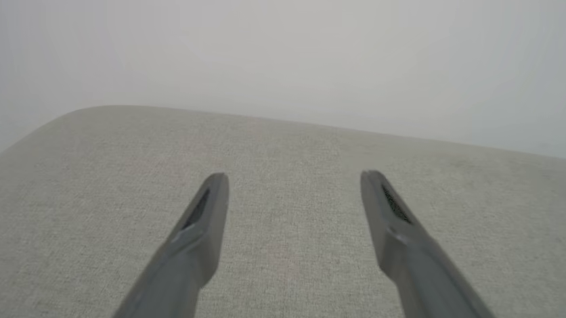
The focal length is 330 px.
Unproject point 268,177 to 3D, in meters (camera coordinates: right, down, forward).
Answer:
(-0.015, 0.019, 0.358)

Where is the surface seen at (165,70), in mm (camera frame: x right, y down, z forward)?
(-222, -170, 625)

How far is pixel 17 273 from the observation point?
0.243 metres

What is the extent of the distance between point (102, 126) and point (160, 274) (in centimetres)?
43.7

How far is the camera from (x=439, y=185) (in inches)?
14.74

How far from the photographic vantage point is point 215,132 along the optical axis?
44.3 centimetres

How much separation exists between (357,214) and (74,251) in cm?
23.6

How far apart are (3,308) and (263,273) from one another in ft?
0.556

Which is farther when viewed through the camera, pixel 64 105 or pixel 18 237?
pixel 64 105

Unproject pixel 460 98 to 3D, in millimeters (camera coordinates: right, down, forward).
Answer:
(360, -123, 646)

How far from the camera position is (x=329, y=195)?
33.9 centimetres

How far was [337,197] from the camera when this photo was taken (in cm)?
33.6

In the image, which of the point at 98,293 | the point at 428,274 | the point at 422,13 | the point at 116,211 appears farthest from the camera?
the point at 422,13

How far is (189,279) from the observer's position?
0.264 feet

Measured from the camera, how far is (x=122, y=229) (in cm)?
28.3

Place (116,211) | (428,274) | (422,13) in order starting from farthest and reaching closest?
(422,13) → (116,211) → (428,274)

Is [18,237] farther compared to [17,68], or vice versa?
[17,68]

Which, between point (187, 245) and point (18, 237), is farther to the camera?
point (18, 237)

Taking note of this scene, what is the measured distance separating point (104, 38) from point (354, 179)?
527 mm

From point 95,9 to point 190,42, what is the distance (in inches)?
6.82

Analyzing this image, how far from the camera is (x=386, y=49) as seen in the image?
59.9 centimetres

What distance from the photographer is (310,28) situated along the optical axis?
1.904ft

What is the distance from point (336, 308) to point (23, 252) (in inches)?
9.31
